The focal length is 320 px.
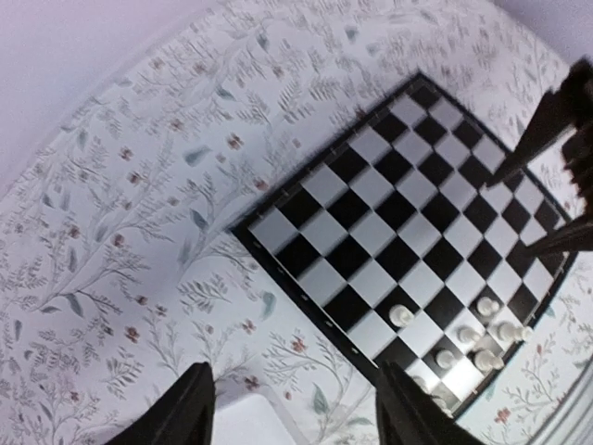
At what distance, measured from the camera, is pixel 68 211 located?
1.096 feet

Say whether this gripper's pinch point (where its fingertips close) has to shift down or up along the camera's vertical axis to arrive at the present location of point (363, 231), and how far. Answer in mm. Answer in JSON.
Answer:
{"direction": "up", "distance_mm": 40}

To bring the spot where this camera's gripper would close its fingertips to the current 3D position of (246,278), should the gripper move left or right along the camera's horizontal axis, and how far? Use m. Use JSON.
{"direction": "left", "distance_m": 0.045}

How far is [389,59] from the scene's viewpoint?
1.154ft

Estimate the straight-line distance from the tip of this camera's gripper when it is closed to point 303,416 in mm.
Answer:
209

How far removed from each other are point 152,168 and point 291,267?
0.653 ft

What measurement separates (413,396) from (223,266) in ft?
0.820

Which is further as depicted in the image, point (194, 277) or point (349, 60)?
point (349, 60)

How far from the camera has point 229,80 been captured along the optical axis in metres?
0.361

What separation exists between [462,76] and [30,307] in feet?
2.098

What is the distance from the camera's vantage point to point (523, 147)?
0.147 metres

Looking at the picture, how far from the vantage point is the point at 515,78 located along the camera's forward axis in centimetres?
33.4

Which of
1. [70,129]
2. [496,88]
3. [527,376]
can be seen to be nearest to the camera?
[527,376]

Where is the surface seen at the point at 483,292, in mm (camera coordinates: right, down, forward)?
(177, 69, 254)

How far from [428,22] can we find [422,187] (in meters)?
0.275

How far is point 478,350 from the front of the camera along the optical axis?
0.240m

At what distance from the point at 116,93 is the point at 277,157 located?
0.267 m

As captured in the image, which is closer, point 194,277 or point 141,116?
point 194,277

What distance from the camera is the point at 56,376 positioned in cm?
27.9

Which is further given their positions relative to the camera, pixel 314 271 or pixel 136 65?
pixel 136 65

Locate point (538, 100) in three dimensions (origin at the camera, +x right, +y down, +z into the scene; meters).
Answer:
(0.336, -0.162, 0.323)

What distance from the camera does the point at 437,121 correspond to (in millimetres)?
305

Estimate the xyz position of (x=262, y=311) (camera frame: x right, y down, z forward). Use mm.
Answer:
(-29, 86, 286)

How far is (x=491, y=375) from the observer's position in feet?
0.765

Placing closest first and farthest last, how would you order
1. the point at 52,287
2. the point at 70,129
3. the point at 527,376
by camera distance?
1. the point at 527,376
2. the point at 52,287
3. the point at 70,129

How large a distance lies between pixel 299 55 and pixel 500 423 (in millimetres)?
483

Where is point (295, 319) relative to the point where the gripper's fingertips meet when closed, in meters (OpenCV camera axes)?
(0.001, 0.041, 0.187)
